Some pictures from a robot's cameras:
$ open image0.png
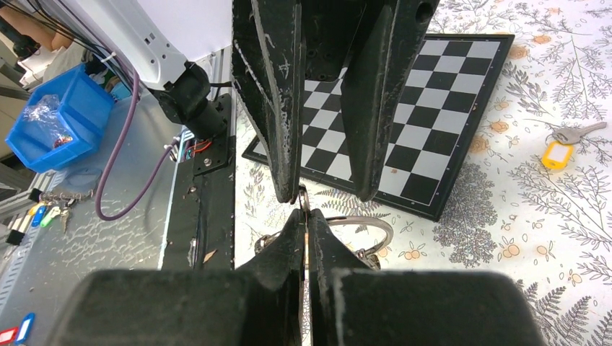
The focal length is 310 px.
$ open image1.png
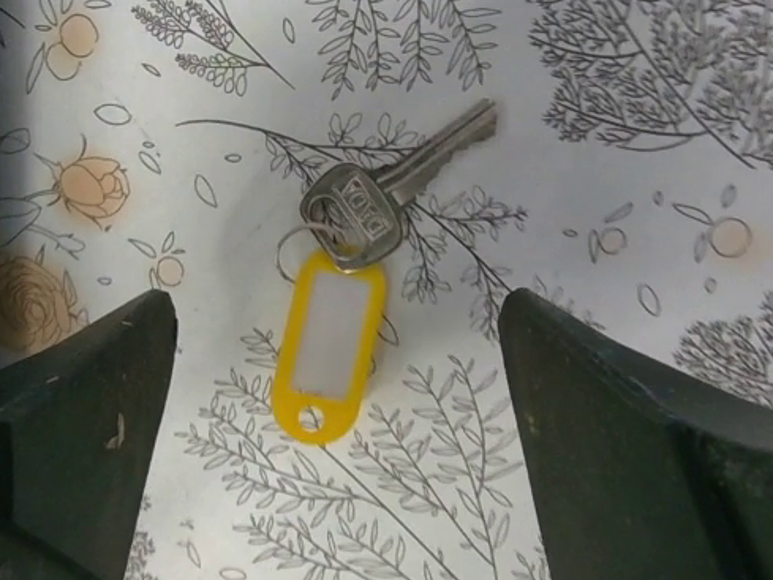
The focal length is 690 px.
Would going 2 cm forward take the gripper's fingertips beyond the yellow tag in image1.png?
Yes.
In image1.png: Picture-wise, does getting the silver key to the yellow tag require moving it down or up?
down
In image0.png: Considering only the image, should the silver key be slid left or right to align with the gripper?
left
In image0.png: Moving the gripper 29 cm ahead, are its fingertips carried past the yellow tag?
Yes.
